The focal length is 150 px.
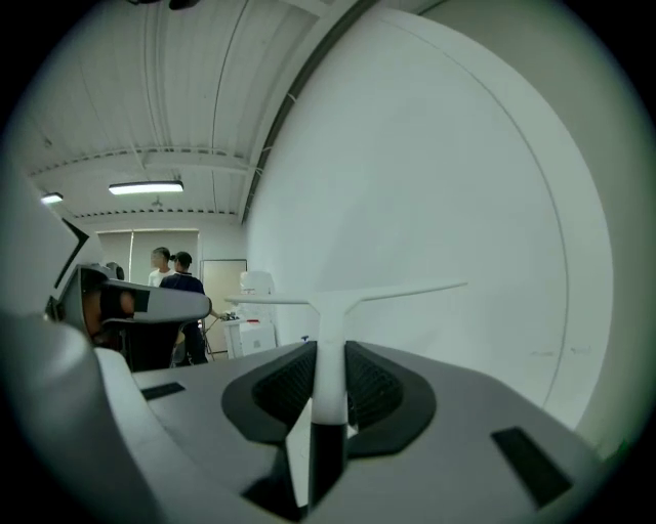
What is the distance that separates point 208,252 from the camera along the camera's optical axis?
2539 millimetres

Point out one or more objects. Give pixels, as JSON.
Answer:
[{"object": "squeegee", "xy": [333, 300]}]

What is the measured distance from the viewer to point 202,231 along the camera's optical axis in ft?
8.363

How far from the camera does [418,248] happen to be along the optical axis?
0.312 meters

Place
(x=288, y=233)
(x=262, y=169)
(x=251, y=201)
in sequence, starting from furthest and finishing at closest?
(x=251, y=201)
(x=262, y=169)
(x=288, y=233)

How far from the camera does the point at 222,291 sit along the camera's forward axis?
2489mm

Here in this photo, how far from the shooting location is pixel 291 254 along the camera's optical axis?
0.879m

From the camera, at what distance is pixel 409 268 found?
331mm

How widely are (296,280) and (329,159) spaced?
61.3cm

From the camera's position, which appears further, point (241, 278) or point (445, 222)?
point (241, 278)

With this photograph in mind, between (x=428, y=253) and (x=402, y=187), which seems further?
(x=402, y=187)

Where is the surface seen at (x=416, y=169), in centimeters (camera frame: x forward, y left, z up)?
(30.1, -19.7, 21.8)

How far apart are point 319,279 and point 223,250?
2927 millimetres

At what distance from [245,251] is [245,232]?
0.408m

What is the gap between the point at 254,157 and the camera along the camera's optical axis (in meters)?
1.485

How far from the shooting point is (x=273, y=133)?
4.261 ft

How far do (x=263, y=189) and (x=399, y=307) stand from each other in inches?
71.03

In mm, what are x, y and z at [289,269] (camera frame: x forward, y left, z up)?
(912, 253, -39)
